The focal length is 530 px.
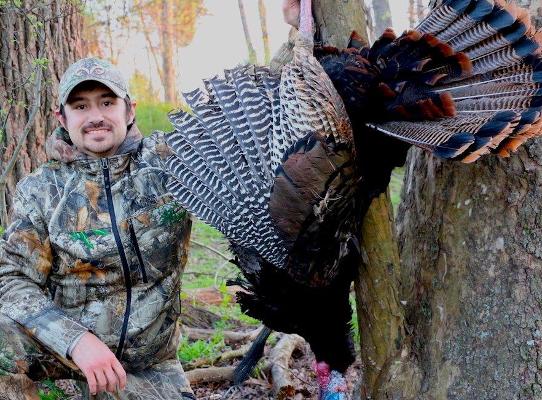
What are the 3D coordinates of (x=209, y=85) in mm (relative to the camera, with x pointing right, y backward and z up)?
(-339, -2933, 627)

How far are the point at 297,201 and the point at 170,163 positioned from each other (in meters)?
0.84

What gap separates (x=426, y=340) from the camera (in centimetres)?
269

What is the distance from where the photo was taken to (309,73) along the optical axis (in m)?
2.52

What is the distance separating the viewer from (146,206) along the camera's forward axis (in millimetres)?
3096

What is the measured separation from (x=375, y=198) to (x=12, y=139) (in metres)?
2.95

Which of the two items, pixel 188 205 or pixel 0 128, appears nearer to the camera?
pixel 188 205

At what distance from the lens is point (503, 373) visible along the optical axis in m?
2.40

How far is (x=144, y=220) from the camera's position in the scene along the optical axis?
3.08 m

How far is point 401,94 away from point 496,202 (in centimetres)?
65

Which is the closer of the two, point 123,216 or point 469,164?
point 469,164

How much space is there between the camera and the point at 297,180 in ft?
8.37

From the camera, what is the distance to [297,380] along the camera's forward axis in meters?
4.39

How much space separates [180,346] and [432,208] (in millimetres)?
2720

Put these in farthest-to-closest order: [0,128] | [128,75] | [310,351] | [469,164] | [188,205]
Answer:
1. [128,75]
2. [310,351]
3. [0,128]
4. [188,205]
5. [469,164]

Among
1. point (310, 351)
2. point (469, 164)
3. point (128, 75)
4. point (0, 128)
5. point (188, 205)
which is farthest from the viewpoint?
point (128, 75)

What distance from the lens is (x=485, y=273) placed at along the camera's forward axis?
2.46 metres

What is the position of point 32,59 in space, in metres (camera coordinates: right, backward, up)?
(-1.88, -4.20, 1.11)

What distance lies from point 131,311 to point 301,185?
1.32m

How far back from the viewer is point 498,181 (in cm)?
242

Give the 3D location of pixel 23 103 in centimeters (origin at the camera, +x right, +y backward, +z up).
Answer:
(-191, -409, 74)

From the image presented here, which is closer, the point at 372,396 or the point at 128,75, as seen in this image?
the point at 372,396

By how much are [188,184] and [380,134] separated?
107 cm
